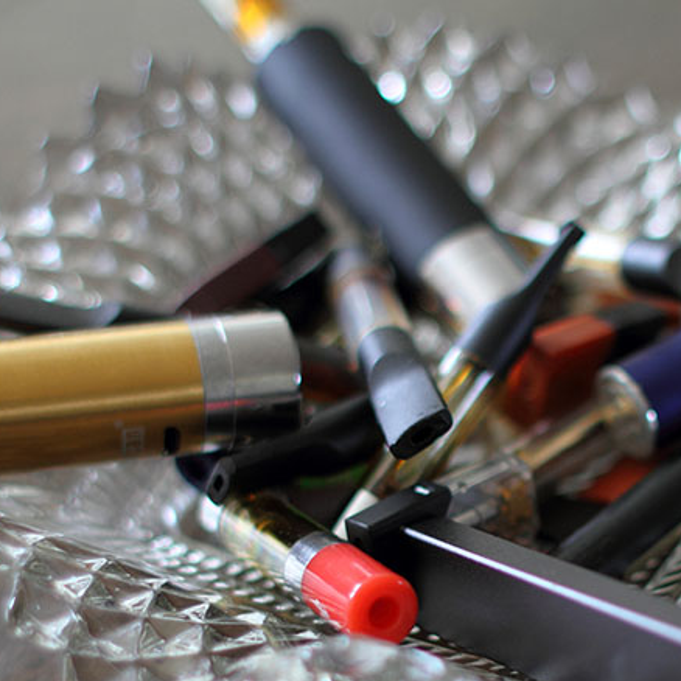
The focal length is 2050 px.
I wonder if the black cylindrical tube at pixel (x=366, y=145) is further away from the camera than the red plastic tip at pixel (x=359, y=593). Answer: Yes.
I wonder if pixel (x=549, y=94) is further away from the camera than pixel (x=614, y=649). Answer: Yes.
I wonder if pixel (x=429, y=625) is further away from the camera than pixel (x=341, y=112). Answer: No.
